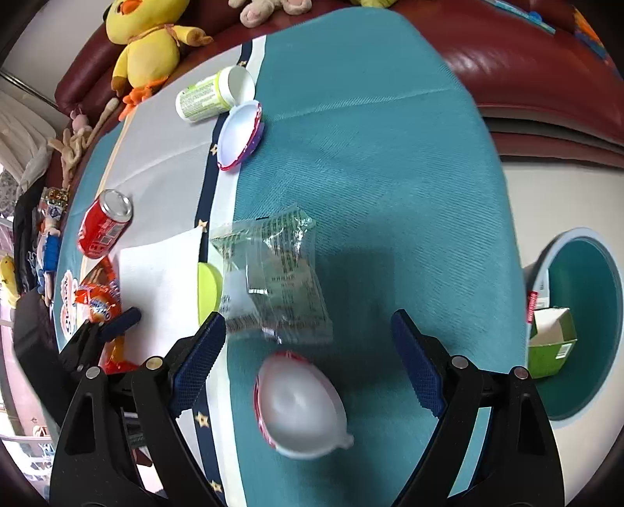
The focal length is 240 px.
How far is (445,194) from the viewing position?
0.455 feet

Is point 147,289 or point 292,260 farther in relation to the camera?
point 147,289

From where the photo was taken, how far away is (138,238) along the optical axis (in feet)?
0.789

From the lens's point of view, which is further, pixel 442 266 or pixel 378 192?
pixel 378 192

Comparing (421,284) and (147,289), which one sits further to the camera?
(147,289)

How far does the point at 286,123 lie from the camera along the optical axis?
20.3cm

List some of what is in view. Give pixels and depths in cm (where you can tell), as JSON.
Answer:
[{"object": "teal-lined bin", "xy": [585, 312]}, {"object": "yellow duck plush", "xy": [148, 43]}, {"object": "round table", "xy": [390, 137], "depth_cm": 16.3}, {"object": "green carton", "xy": [554, 343]}, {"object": "white cup", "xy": [300, 410], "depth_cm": 11.9}]

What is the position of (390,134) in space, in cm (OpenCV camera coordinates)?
(6.3, -9.2, 16.4)

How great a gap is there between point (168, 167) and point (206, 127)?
0.230 feet

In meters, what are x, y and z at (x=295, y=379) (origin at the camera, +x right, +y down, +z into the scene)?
(-0.008, 0.072, 0.123)

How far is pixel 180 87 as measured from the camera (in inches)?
12.46

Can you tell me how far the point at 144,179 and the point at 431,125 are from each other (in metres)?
0.348

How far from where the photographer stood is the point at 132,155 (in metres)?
0.312

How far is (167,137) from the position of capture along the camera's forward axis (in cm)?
27.5

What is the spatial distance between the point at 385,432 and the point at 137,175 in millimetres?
419

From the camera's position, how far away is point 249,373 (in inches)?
6.30

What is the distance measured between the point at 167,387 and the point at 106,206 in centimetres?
27.0

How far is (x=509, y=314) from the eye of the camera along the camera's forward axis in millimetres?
109
